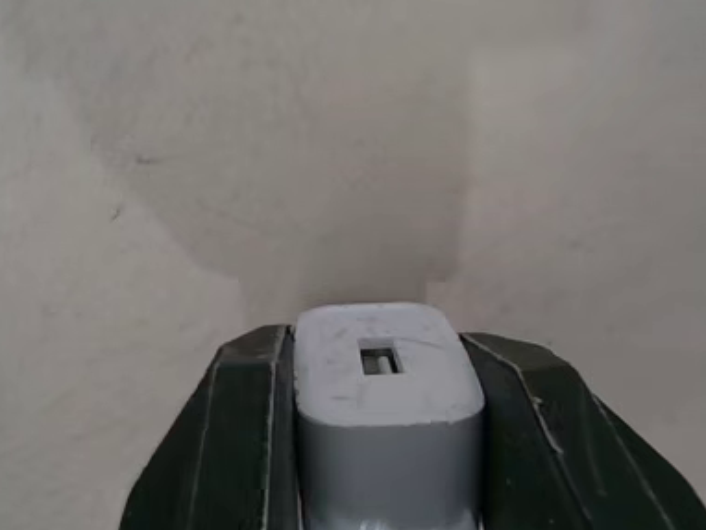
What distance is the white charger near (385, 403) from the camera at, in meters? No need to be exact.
0.08 m
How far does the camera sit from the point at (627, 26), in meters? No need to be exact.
0.10 m
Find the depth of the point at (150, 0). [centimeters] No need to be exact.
10 cm
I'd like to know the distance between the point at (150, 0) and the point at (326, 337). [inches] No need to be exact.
2 in
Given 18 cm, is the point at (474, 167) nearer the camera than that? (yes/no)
Yes
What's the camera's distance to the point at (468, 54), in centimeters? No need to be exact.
10 cm
